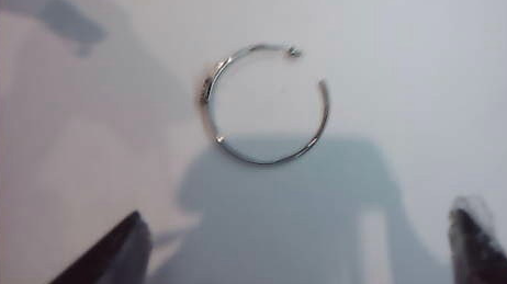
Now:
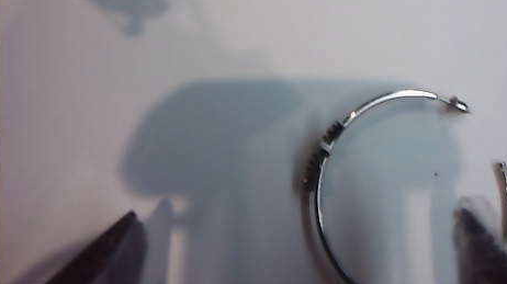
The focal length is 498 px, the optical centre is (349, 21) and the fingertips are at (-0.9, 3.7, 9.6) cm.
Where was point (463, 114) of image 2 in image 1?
[297, 57]
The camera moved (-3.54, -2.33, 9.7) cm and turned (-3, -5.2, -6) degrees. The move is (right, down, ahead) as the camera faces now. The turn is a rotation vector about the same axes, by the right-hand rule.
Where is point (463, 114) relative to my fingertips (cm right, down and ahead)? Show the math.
Same point in image 1: (297, 57)
Lens distortion: small
Corrected for the turn = (297, 57) rotated by (3, 5.2, 6) degrees = (340, 28)
Shift in x = 340 − 463 = -123 px
Pixels from centre = 340 − 349 = -9 px
Depth = (focal length × move right − pixels from centre × move ahead) ÷ shift = (498 × (-3.54) − (-9) × 9.7) ÷ (-123) = (-1762.92 − (-87.3)) ÷ (-123) = -1675.62 ÷ (-123) = 13.6 cm
Right of the camera = (x − centre x) × depth ÷ focal length = (463 − 349) × 13.6 ÷ 498 = 3.1 cm
Down from the camera = (y − centre y) × depth ÷ focal length = (114 − 21) × 13.6 ÷ 498 = 2.5 cm
From the fingertips = (right, down, depth) − fingertips = (3.1, 2.5, 13.6) − (-0.9, 3.7, 9.6) = (4.0, -1.2, 4.0) cm
Is that point where the fingertips would close? no
